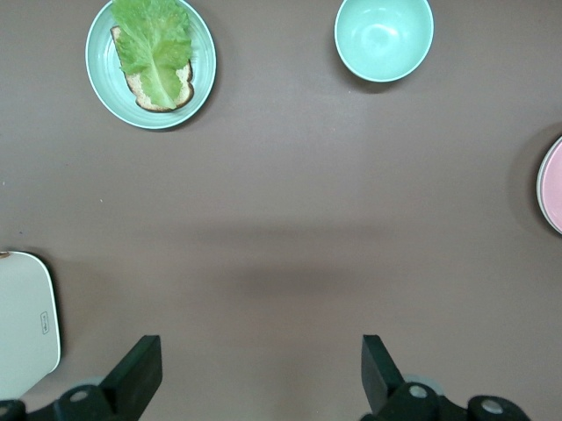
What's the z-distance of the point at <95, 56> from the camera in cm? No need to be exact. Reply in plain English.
The point at <95, 56> sits 52 cm from the camera.
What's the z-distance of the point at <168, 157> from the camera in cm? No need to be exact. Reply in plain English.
The point at <168, 157> sits 56 cm from the camera.
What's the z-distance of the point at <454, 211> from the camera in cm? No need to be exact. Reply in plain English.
The point at <454, 211> sits 55 cm from the camera.
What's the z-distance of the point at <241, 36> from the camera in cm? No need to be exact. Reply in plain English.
The point at <241, 36> sits 52 cm from the camera.
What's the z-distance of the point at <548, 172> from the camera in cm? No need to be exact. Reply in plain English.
The point at <548, 172> sits 52 cm from the camera.
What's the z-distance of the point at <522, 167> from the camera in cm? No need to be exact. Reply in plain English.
The point at <522, 167> sits 53 cm from the camera.
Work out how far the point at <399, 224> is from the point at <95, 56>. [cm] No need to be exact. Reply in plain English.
In the real scene, the point at <399, 224> and the point at <95, 56> are separated by 55 cm, point to point.
